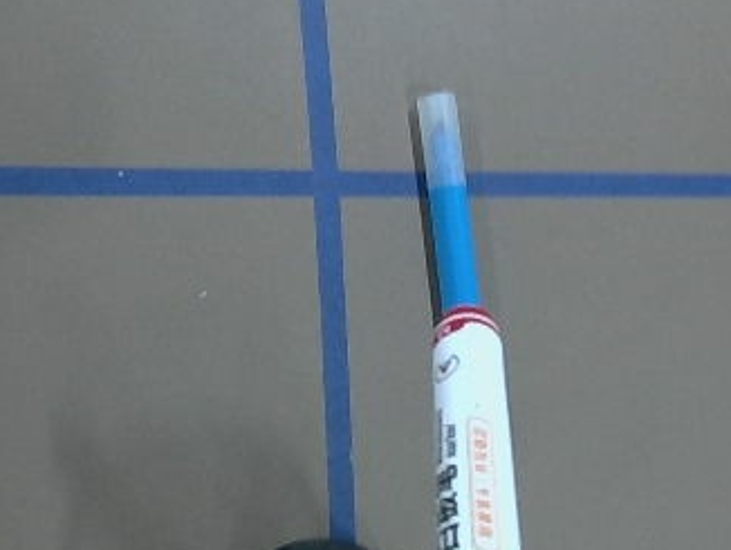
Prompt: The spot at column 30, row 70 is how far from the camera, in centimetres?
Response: 37.9 centimetres.

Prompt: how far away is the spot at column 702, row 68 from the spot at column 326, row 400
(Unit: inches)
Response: 8.7 inches.

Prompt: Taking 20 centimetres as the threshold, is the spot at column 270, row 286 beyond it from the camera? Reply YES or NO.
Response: YES.

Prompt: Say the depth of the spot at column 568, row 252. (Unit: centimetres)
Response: 42.8 centimetres.

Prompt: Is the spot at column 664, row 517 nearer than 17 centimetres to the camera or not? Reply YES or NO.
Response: NO.

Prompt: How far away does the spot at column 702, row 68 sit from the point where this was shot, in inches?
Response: 18.0 inches.

